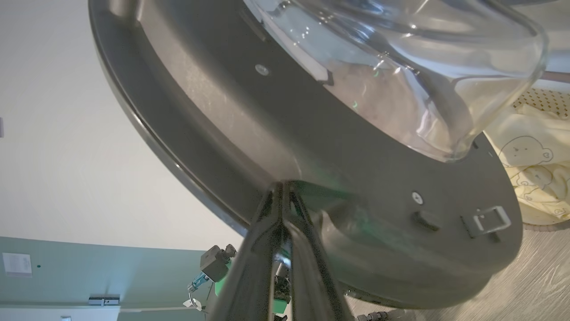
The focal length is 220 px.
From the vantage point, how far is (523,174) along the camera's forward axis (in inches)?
14.33

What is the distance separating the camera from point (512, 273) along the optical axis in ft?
1.308

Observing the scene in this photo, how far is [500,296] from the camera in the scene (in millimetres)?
403

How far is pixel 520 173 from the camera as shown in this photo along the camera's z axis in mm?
368

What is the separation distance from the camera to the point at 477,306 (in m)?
0.421

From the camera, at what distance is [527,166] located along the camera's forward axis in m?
0.362
